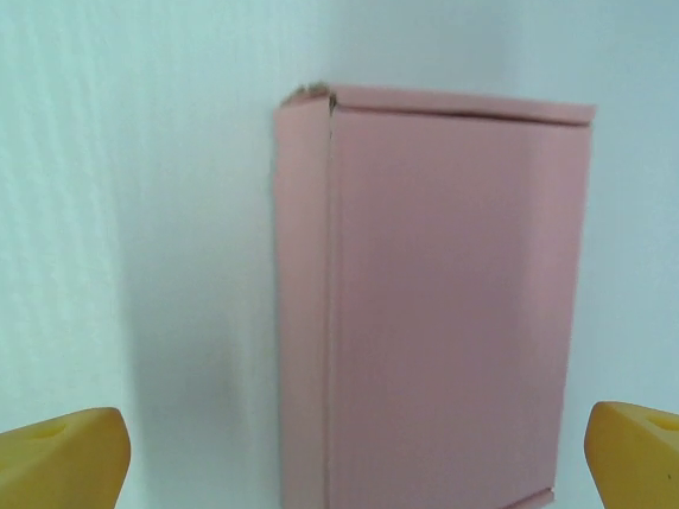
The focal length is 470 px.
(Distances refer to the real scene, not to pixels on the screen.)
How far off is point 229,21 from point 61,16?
0.145ft

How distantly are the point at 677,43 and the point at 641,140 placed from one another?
0.056m

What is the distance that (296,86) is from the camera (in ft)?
0.498

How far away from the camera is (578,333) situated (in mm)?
242

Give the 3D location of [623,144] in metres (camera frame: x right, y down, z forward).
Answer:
(0.147, -0.057, 0.234)

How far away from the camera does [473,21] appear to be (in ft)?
0.587

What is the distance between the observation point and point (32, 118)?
4.80 inches

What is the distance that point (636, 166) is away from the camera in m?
0.241

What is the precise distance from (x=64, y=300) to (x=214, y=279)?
0.042m

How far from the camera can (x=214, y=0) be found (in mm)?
136

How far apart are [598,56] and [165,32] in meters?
0.194

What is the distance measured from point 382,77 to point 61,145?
0.343 feet

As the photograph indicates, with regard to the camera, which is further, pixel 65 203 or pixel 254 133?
pixel 254 133

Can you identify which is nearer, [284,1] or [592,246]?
[284,1]

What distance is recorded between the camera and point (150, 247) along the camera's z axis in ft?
0.460

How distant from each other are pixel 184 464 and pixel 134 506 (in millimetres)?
19

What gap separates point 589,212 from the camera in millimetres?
230

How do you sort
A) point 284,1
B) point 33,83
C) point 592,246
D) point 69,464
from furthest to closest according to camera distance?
point 592,246 → point 284,1 → point 33,83 → point 69,464

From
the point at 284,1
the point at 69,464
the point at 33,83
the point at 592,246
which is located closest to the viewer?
the point at 69,464

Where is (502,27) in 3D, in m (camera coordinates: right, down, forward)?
(0.067, -0.093, 0.186)

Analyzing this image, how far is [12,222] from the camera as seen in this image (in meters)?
0.124

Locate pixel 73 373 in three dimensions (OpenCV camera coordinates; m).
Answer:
(-0.078, 0.035, 0.136)

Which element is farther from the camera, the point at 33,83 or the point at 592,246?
the point at 592,246
